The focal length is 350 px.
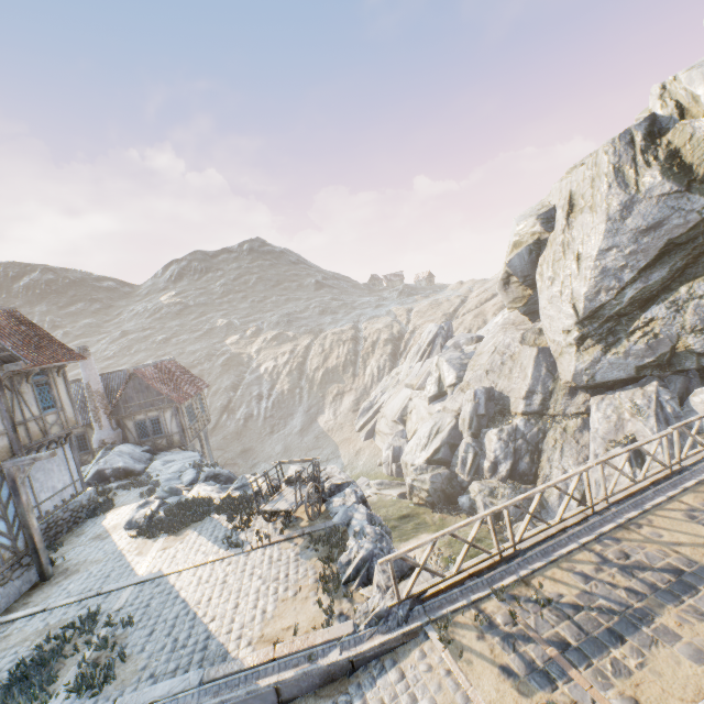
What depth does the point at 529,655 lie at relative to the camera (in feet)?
19.5

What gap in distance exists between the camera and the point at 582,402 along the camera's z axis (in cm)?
2302

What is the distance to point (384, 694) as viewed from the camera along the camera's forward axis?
6074 mm

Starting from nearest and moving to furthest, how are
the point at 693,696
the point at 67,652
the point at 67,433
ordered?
the point at 693,696
the point at 67,652
the point at 67,433

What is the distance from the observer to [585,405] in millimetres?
22766

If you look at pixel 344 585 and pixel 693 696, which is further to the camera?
pixel 344 585

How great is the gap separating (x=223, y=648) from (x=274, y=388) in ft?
161

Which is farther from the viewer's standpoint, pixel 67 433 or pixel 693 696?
pixel 67 433

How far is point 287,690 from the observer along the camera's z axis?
6.48 m

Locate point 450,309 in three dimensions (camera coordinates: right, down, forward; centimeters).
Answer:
(1764, -759, 6306)

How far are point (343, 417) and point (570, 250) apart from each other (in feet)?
106

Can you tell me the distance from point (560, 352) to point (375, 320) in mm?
47152

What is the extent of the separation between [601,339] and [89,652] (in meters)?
25.6

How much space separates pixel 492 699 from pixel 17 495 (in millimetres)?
14056

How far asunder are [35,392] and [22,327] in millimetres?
3656

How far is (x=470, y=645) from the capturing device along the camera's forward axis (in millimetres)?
6316

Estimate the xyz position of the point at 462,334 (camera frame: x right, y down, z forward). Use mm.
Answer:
(12239, -1888, 38969)

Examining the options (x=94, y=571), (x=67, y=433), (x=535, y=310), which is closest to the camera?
(x=94, y=571)

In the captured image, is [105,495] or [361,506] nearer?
[361,506]

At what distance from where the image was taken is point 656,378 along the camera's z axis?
1930cm

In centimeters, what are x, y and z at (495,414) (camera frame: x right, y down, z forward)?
(1132, 490, 2777)

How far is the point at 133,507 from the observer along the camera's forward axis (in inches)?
624

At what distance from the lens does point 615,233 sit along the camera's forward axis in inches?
748
